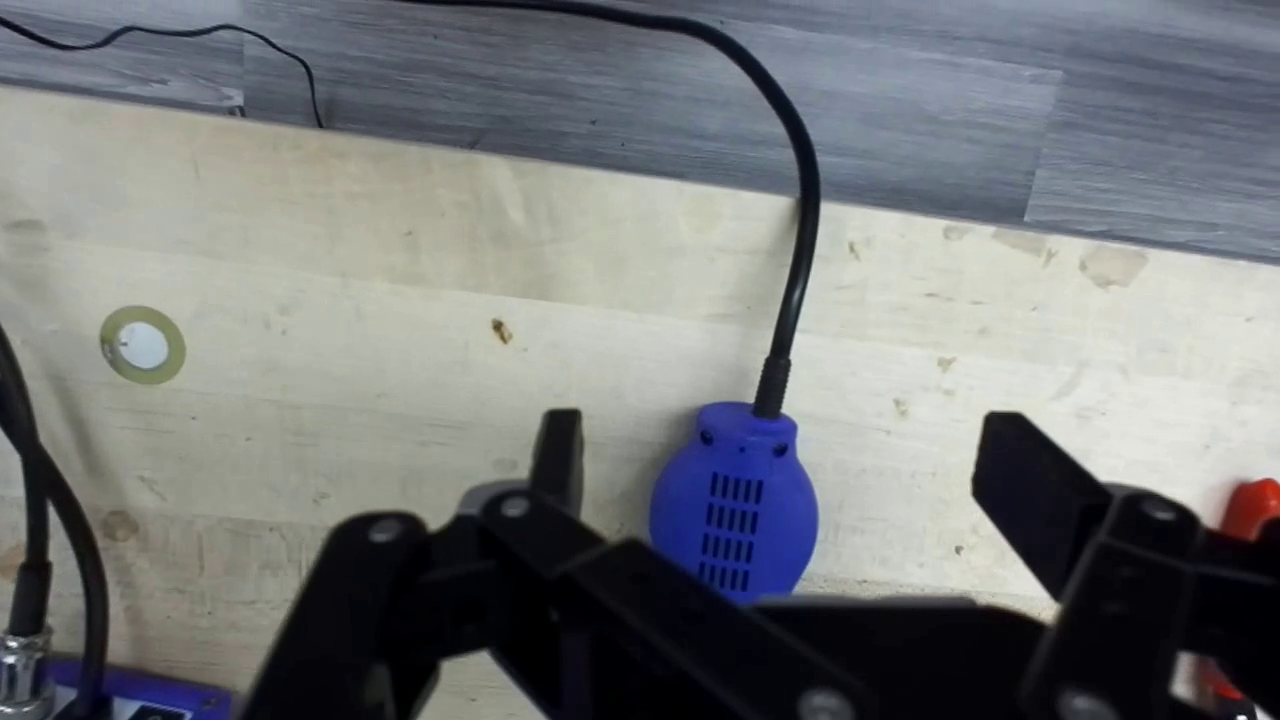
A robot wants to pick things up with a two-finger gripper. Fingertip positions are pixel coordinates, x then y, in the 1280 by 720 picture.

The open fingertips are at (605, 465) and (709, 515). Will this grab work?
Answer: No

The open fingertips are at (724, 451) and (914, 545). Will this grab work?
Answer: No

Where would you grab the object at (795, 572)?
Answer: [[650, 426], [828, 479]]

